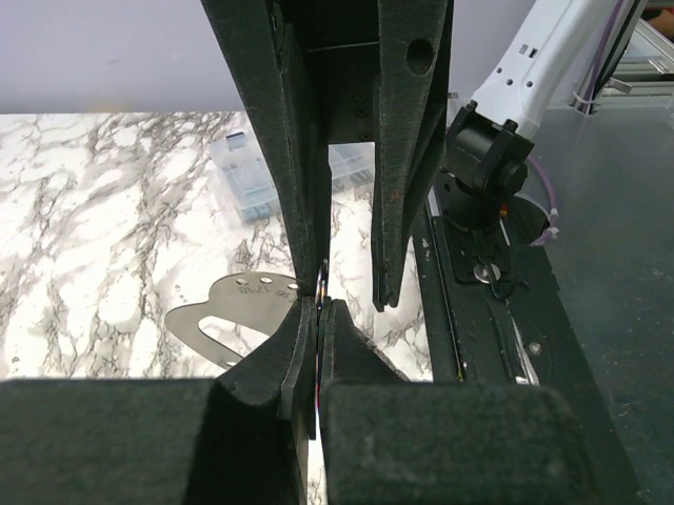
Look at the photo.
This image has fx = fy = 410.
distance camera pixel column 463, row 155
It's about 42.3 cm away.
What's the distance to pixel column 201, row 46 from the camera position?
It's roughly 64.6 cm from the lens.
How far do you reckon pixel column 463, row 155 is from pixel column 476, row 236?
The distance is about 12.0 cm.
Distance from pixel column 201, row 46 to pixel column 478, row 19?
~43.6 cm
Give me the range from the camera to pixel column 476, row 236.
It's roughly 50.3 cm from the lens.
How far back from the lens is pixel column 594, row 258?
Looks like 48.6 cm.
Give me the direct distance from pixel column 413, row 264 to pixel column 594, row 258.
Best guess: 21.6 cm.
